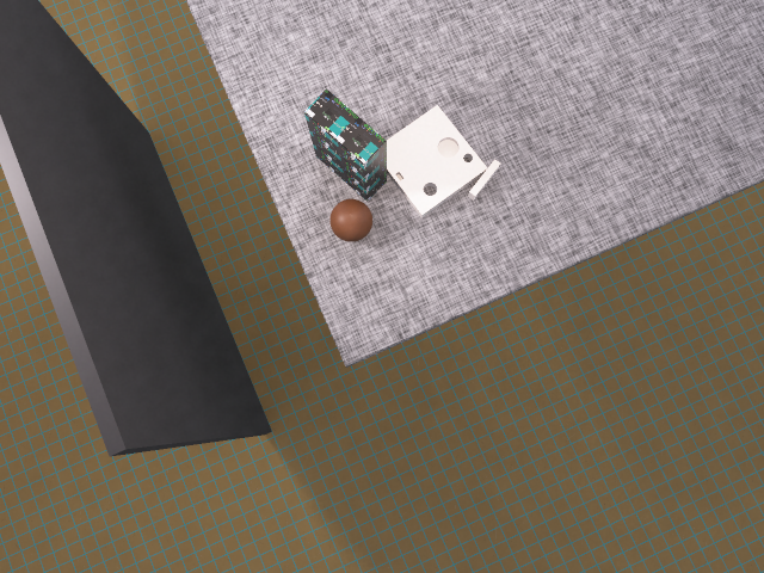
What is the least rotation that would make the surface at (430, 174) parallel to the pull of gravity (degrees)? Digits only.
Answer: 90
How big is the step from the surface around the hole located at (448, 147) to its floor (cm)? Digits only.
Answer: 1
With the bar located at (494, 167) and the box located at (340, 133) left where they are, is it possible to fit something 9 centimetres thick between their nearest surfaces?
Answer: Yes.
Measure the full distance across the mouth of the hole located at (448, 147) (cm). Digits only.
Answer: 3
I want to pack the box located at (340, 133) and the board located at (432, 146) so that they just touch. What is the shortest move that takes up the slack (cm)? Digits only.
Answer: 1
